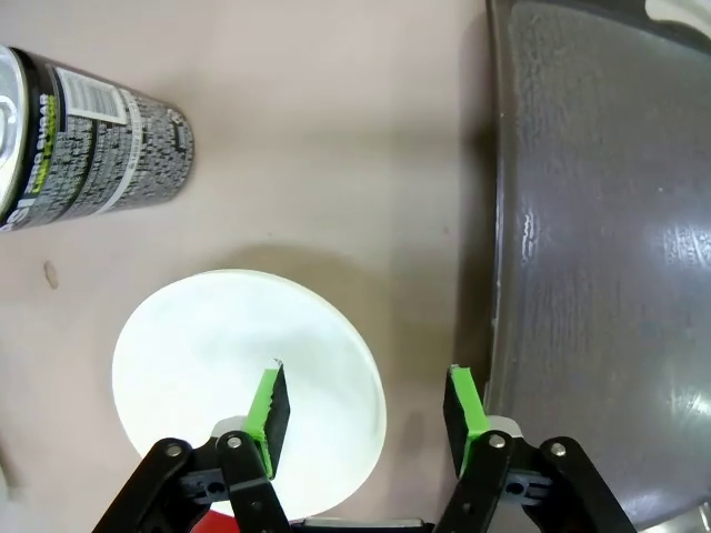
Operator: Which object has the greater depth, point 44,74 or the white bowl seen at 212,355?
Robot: the white bowl seen at 212,355
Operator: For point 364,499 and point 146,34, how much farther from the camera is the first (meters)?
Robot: 0.050 m
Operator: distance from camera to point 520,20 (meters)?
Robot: 0.152 m
